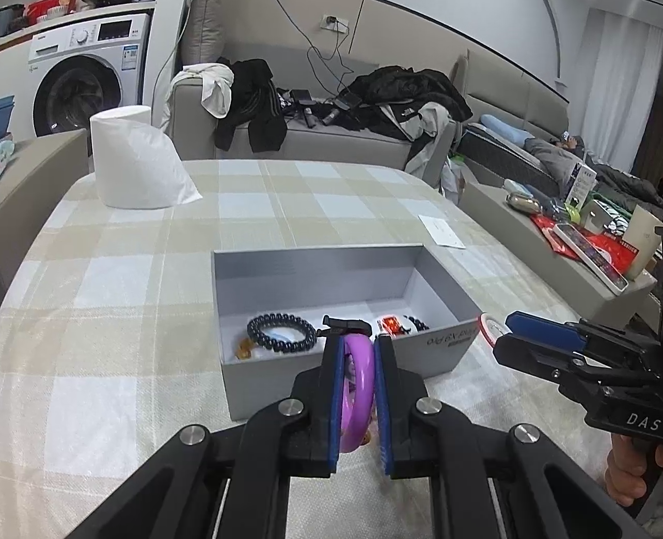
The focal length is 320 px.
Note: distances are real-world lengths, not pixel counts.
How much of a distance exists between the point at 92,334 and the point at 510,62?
307.2 cm

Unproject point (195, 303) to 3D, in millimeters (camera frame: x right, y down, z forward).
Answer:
(-117, 29, 255)

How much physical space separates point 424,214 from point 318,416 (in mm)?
471

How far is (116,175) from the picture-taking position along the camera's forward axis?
0.327 m

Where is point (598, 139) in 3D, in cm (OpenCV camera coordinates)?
(270.8, -135.5, 218.9)

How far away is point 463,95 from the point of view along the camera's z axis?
6.348 feet

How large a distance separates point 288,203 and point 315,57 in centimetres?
156.1

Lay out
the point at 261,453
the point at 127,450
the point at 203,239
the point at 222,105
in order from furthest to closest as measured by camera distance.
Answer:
1. the point at 222,105
2. the point at 203,239
3. the point at 127,450
4. the point at 261,453

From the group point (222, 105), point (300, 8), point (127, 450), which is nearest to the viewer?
point (127, 450)

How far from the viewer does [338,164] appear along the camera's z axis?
2.051 ft

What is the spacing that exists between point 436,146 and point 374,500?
156.0 cm

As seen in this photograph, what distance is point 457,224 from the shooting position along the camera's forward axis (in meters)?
0.499

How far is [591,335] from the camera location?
162 mm

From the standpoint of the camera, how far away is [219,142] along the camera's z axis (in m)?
1.104

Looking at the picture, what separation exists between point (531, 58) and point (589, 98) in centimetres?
91.9

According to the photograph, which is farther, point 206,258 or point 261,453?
point 206,258

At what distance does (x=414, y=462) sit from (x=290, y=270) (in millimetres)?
195

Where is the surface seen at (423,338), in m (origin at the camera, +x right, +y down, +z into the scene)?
(0.057, 0.044, 0.190)

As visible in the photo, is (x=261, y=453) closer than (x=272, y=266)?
Yes

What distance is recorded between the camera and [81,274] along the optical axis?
246mm

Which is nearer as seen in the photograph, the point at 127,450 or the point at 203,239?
the point at 127,450

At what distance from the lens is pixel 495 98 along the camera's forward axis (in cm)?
202.5

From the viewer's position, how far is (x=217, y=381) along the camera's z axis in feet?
0.665
